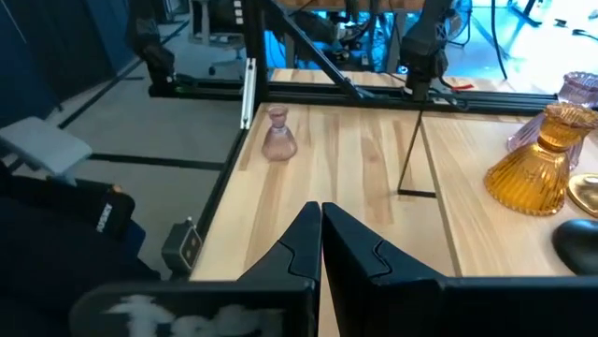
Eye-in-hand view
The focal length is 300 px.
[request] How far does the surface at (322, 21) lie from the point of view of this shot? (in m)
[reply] 2.23
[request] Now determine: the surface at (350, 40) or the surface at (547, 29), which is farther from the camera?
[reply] surface at (547, 29)
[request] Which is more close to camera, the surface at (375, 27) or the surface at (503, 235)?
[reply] surface at (503, 235)
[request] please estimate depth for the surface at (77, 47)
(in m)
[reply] 2.31
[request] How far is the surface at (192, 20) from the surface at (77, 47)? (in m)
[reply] 0.97
